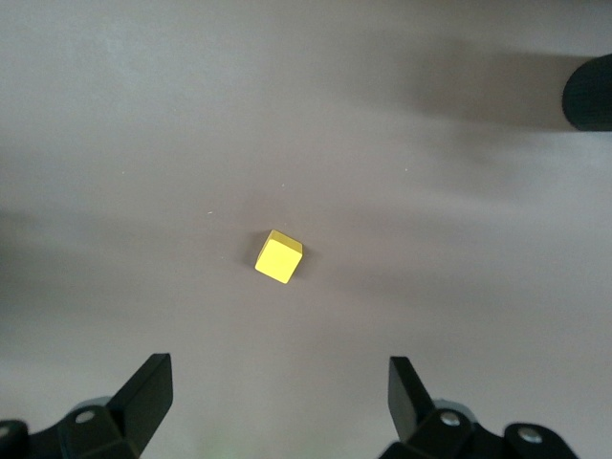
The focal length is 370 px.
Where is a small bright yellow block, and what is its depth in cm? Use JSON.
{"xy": [279, 257], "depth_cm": 50.0}
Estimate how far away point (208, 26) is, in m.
0.47
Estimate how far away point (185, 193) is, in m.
0.52
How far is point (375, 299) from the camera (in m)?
0.57
